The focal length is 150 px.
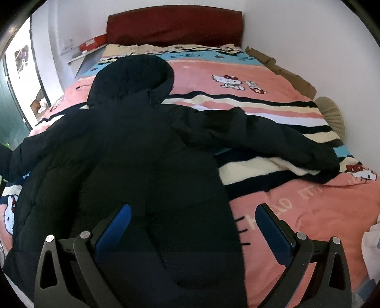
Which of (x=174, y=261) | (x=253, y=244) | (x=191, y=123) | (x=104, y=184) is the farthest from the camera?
(x=191, y=123)

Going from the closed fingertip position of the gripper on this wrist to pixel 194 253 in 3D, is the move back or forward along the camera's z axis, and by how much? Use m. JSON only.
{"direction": "forward", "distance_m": 0.024}

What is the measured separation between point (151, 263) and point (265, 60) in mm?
1395

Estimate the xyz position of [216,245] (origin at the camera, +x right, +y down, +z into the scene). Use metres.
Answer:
(0.031, 0.106, 0.163)

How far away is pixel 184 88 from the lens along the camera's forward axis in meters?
0.570

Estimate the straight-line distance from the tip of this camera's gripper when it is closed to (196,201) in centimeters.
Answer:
8.0

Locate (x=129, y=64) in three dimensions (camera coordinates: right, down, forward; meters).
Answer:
(-0.240, -0.370, 0.427)

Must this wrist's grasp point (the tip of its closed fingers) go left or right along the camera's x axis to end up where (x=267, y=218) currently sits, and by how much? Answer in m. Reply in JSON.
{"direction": "right", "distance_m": 0.050}

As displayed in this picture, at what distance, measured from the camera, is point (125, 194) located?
0.209 m

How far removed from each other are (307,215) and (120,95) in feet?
2.211

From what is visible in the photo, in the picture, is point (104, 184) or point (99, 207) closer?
point (99, 207)

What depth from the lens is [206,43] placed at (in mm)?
1194

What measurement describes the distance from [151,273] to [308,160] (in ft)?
1.211

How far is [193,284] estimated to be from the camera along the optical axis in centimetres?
12.7

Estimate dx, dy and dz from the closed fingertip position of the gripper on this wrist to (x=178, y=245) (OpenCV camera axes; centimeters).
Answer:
(-1.9, 6.6, 2.9)

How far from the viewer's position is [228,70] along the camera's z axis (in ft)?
2.526

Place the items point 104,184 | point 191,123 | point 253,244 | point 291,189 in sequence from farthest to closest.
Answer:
point 191,123
point 291,189
point 104,184
point 253,244

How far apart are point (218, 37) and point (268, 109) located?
132.9 cm

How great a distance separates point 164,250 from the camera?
152mm

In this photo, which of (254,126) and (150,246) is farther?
(254,126)

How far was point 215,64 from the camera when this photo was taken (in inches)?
32.72

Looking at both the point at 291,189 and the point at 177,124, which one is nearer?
the point at 291,189

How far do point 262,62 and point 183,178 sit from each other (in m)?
1.279

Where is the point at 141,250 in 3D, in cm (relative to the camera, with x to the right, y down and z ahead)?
(-6.4, 11.0, 14.8)

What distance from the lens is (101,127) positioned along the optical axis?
1.103ft

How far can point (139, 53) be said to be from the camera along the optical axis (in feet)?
3.385

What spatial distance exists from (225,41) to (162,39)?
69.4cm
